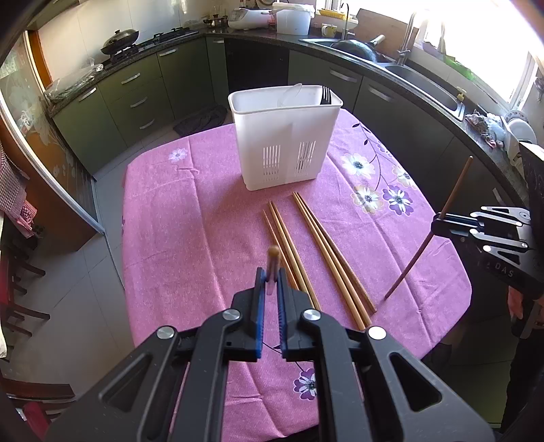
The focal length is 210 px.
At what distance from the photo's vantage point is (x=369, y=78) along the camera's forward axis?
0.574 m

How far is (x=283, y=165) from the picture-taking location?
0.315 meters

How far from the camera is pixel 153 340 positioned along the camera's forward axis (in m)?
0.060

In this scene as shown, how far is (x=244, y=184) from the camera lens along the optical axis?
36.1cm

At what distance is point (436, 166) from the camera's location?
1.886 feet

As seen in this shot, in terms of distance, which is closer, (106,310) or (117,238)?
(106,310)

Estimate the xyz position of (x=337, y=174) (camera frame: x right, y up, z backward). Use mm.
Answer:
(128, 93, -376)

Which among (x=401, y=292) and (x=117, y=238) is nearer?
(x=401, y=292)

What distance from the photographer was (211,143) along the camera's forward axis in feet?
1.365

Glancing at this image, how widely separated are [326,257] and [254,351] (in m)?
0.247

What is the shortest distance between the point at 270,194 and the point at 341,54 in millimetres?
760

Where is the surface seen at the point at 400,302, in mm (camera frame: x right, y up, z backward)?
(201, -121, -261)

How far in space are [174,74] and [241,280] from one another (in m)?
1.659

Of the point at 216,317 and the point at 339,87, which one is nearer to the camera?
the point at 216,317

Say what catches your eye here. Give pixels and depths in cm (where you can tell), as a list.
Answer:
- brown chopstick (273, 253)
- pink tablecloth (190, 238): 31.0 cm
- white utensil holder (282, 143): 27.0 cm
- sink counter (425, 85)
- fork (325, 95): 25.8 cm

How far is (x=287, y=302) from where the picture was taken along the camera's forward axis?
91 mm

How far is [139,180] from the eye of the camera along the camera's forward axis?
1.211 ft

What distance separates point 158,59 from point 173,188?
1.409 m
